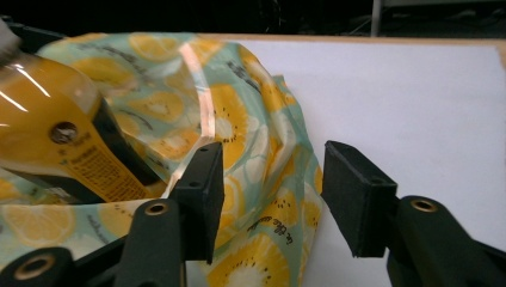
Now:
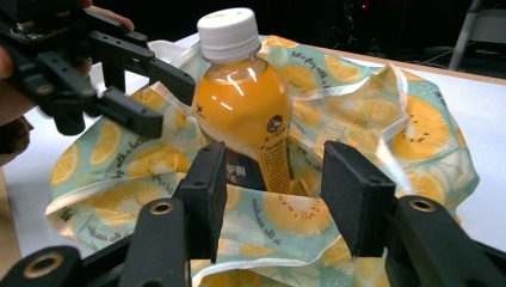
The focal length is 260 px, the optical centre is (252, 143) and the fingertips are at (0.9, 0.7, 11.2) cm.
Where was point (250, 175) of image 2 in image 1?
[76, 193]
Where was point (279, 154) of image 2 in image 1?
[102, 164]
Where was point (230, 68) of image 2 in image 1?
out of view
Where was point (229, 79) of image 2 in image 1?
out of view
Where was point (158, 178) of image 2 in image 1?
out of view
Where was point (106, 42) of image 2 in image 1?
out of view
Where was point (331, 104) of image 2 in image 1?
[177, 87]
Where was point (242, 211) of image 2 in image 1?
[82, 231]
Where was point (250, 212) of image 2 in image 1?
[89, 230]
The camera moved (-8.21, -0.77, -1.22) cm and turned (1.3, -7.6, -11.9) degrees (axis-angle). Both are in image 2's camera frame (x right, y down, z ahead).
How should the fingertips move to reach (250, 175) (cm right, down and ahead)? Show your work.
Same point in image 1: (76, 193)
Lens distortion: small
Without the rotation = (76, 193) rotated by (-1.3, 7.6, 11.9) degrees = (115, 164)
Parallax in x = 115 − 250 = -135 px
Pixels from centre = 115 − 252 = -137 px
Depth = (focal length × move right − pixels from centre × move ahead) ÷ parallax = (260 × (-8.21) − (-137) × (-1.22)) ÷ (-135) = (-2134.6 − 167.14) ÷ (-135) = -2301.74 ÷ (-135) = 17.0 cm
Right of the camera = (x − centre x) × depth ÷ focal length = (250 − 252) × 17.0 ÷ 260 = -0.1 cm
Down from the camera = (y − centre y) × depth ÷ focal length = (175 − 143) × 17.0 ÷ 260 = 2.1 cm
From the fingertips = (right, down, depth) − fingertips = (-0.1, 2.1, 17.0) − (0.9, 0.7, 11.2) = (-1.0, 1.4, 5.8) cm
Between the fingers? no
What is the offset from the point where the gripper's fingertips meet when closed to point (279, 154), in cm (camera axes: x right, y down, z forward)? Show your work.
Same point in image 1: (102, 164)
Lens distortion: small
Without the rotation = (102, 164) rotated by (-1.3, 7.6, 11.9) degrees = (143, 142)
Parallax in x = 143 − 279 = -136 px
Pixels from centre = 143 − 252 = -109 px
Depth = (focal length × move right − pixels from centre × move ahead) ÷ parallax = (260 × (-8.21) − (-109) × (-1.22)) ÷ (-136) = (-2134.6 − 132.98) ÷ (-136) = -2267.58 ÷ (-136) = 16.7 cm
Right of the camera = (x − centre x) × depth ÷ focal length = (279 − 252) × 16.7 ÷ 260 = 1.7 cm
Down from the camera = (y − centre y) × depth ÷ focal length = (154 − 143) × 16.7 ÷ 260 = 0.7 cm
From the fingertips = (right, down, depth) − fingertips = (1.7, 0.7, 16.7) − (0.9, 0.7, 11.2) = (0.8, 0.0, 5.5) cm
Between the fingers? no
